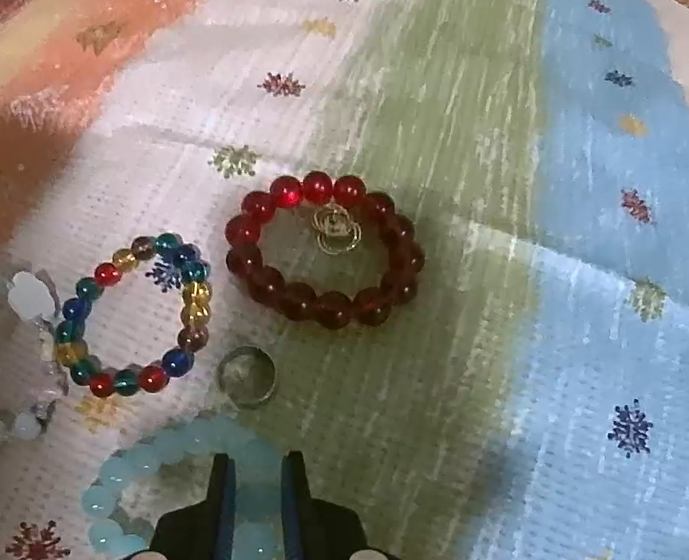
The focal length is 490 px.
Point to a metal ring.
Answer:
(248, 375)

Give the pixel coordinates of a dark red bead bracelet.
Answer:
(322,259)

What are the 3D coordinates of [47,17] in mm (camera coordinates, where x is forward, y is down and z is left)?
(281, -209, 207)

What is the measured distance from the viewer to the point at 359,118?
228 millimetres

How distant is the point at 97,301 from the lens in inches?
6.72

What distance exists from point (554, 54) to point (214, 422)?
0.30m

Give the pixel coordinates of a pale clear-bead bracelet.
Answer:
(29, 355)

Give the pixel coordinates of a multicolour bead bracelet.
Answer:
(131,327)

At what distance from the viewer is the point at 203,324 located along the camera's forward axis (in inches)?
6.66

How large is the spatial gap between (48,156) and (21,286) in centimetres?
8.3

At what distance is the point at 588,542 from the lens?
14.1 cm

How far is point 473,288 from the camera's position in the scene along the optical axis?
0.610ft

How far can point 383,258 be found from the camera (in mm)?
188

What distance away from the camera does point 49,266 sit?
0.18 meters

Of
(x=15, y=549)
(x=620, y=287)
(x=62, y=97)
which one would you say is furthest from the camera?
(x=62, y=97)

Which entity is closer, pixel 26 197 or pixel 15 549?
pixel 15 549

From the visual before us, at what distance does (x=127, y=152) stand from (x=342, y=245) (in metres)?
0.11

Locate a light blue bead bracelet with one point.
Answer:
(140, 486)

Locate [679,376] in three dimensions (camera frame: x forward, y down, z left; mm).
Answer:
(175, 34, -148)

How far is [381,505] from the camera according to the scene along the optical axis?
0.14 meters

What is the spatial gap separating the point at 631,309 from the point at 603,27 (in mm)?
257
